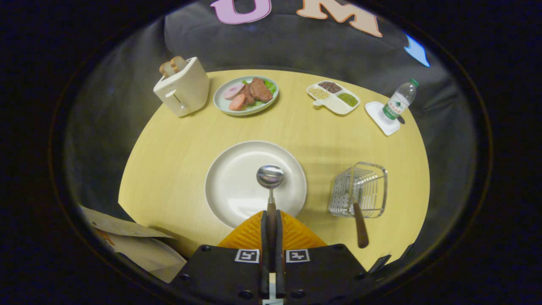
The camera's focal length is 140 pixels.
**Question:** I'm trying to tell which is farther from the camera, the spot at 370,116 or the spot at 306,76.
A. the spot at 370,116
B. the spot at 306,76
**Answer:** B

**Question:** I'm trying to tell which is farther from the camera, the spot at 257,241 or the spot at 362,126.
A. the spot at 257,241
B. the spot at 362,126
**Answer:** B

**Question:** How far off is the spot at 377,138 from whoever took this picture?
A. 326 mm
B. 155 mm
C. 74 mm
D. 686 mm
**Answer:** A

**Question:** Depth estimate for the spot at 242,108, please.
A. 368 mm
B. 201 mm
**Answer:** A

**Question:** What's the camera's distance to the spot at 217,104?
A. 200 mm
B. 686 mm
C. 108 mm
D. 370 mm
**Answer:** D

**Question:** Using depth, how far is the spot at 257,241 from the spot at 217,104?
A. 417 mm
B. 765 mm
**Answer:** A

